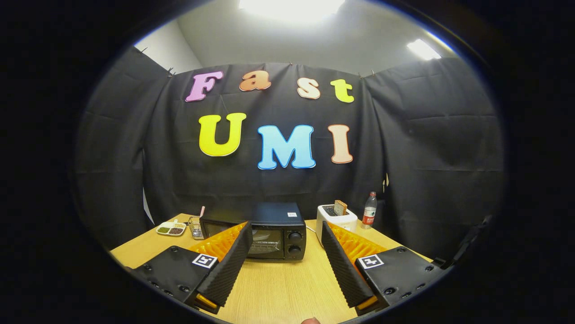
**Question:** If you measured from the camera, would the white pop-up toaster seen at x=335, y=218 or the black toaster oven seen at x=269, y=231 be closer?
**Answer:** the black toaster oven

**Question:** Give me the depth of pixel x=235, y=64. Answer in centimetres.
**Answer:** 93.3 centimetres

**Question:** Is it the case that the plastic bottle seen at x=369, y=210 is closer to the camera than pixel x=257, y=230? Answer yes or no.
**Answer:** no

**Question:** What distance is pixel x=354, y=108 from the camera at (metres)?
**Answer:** 1.034 metres

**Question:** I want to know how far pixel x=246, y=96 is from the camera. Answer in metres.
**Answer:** 0.936 metres

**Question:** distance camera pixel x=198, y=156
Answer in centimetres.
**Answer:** 86.4 centimetres

